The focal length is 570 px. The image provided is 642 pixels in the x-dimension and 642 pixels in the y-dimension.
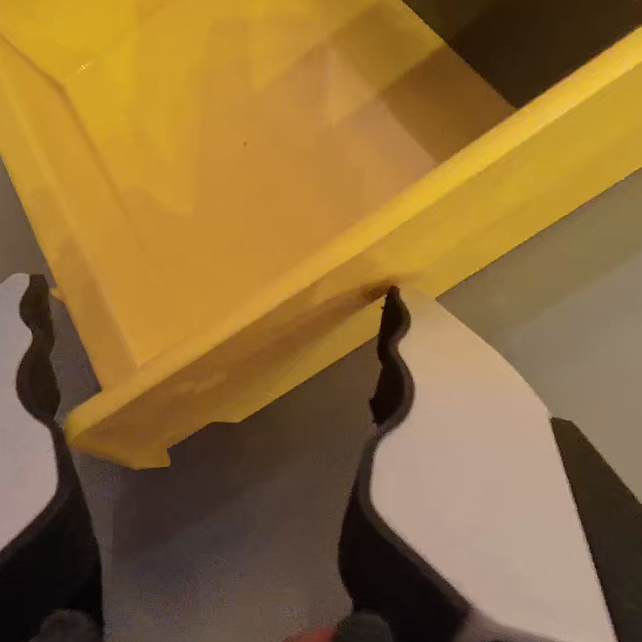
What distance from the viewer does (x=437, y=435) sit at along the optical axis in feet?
0.29

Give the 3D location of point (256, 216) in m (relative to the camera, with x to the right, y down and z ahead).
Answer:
(-0.027, -0.039, 0.212)

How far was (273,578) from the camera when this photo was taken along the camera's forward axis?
18.0 cm

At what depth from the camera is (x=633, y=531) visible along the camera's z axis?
0.258 feet

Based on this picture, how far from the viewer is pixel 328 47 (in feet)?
0.74

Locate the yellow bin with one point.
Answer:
(564, 155)

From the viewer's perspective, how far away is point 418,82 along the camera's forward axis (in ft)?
0.71

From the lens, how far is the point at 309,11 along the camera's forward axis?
23.3 cm

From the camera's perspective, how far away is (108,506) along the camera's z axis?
0.643 ft

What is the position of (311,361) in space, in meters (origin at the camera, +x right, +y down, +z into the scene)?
(-0.005, 0.011, 0.163)

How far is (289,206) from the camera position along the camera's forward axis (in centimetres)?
21.1
